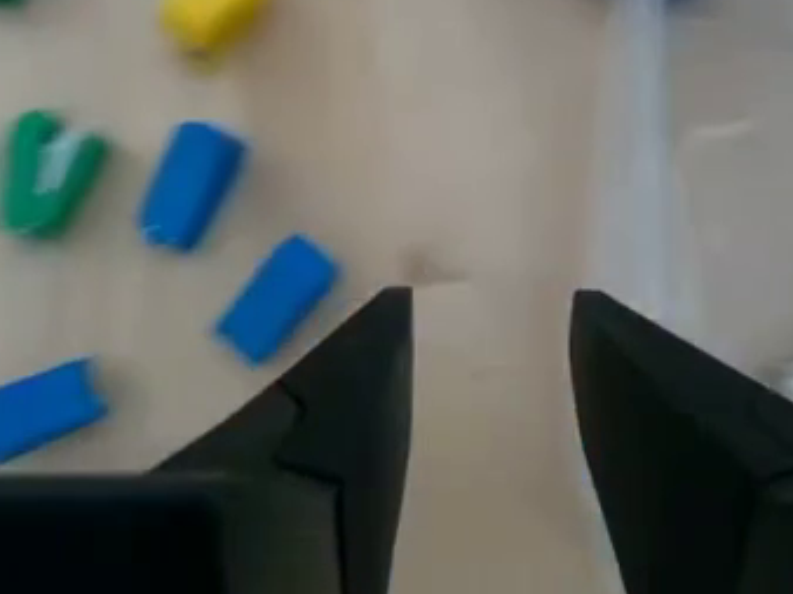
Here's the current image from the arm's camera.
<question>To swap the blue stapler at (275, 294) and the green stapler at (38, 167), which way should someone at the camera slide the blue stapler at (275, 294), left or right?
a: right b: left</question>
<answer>b</answer>
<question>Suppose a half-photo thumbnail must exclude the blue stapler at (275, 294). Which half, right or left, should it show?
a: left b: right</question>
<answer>b</answer>
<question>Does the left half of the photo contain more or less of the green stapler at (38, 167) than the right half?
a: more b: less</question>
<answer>a</answer>
